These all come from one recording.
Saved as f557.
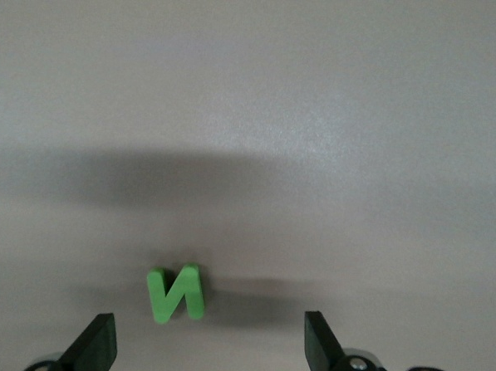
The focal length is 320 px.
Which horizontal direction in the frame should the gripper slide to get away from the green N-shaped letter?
right
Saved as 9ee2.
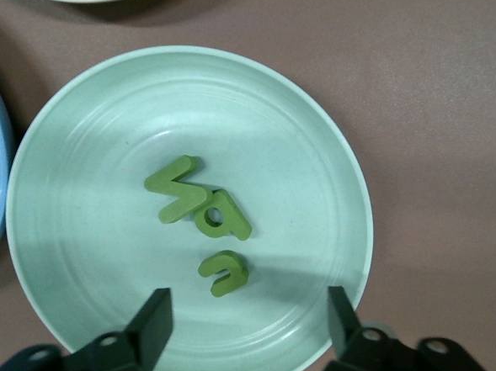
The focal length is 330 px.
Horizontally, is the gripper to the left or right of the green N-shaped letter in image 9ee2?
right
